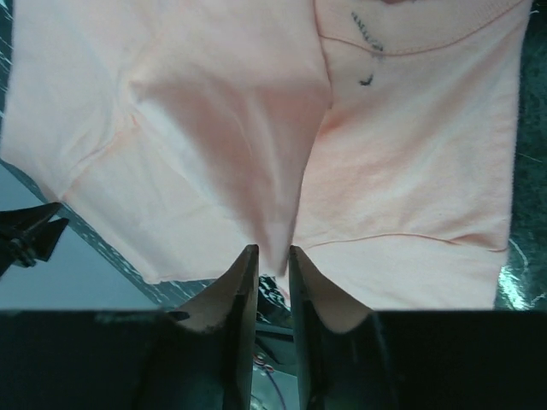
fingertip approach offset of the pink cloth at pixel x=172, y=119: 4.3 in.
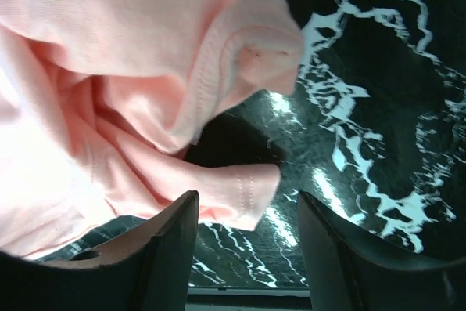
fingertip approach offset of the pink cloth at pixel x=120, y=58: 0.9 in.
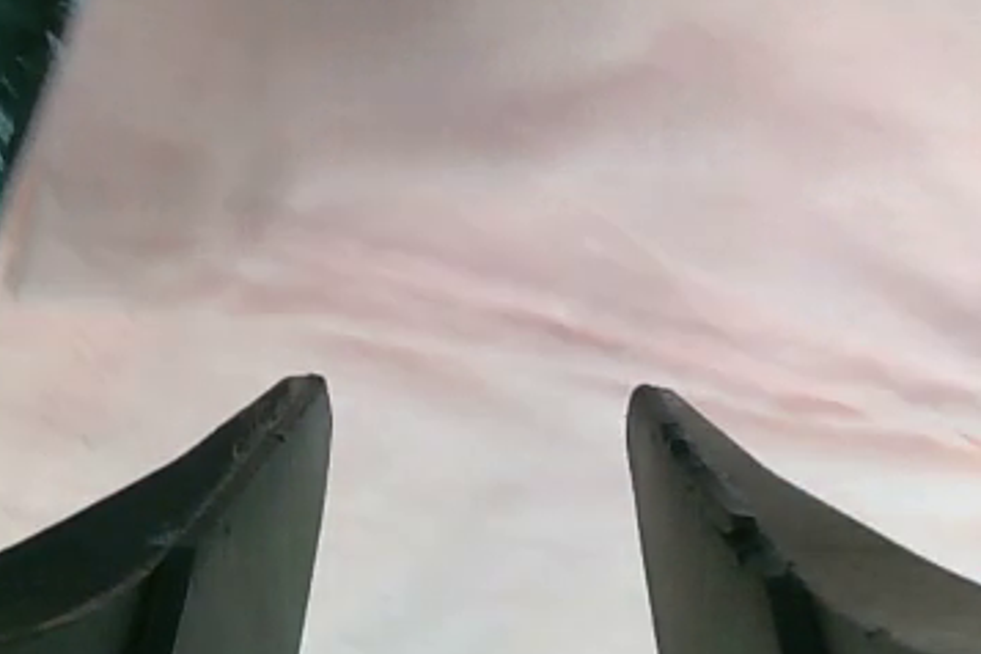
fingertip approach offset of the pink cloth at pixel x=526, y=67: 2.1 in.
